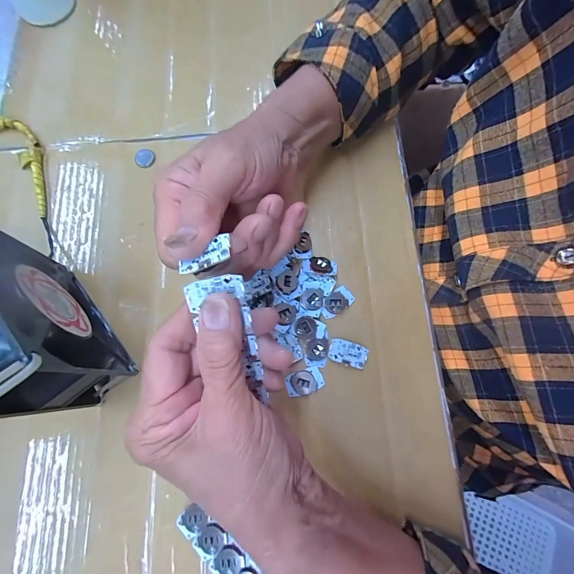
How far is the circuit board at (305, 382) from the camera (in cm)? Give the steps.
Edge pixels: (286, 387), (323, 377)
Real size: about 3.0 cm
Apparent size = sqrt((323 - 286)^2 + (387 - 377)^2) = 38 px
Focal length: about 300 px
Distance from the camera = focal length * real size / apparent size = 300 * 3.0 / 38 = 23.7 cm
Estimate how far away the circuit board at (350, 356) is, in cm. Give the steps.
Edge pixels: (329, 347), (367, 359)
Real size: about 3.2 cm
Apparent size = sqrt((367 - 329)^2 + (359 - 347)^2) = 40 px
Distance from the camera = focal length * real size / apparent size = 300 * 3.2 / 40 = 24.0 cm
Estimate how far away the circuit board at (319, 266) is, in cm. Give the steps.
Edge pixels: (302, 264), (337, 267)
Real size: about 3.0 cm
Apparent size = sqrt((337 - 302)^2 + (267 - 264)^2) = 35 px
Distance from the camera = focal length * real size / apparent size = 300 * 3.0 / 35 = 25.7 cm
